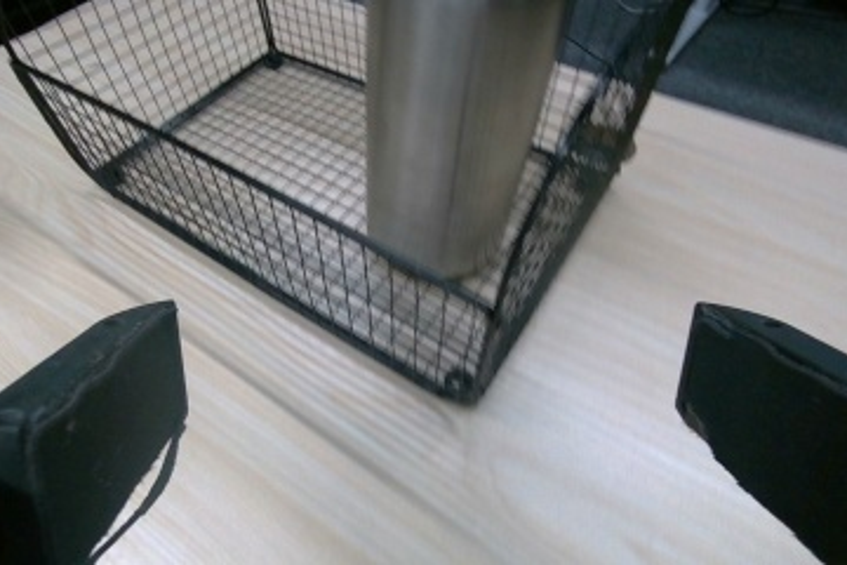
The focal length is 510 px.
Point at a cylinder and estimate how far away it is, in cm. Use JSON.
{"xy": [459, 52], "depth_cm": 19.5}
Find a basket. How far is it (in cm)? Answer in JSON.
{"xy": [196, 95], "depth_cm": 44.4}
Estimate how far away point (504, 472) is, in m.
0.250
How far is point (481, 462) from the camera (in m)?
0.253
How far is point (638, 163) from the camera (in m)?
0.374
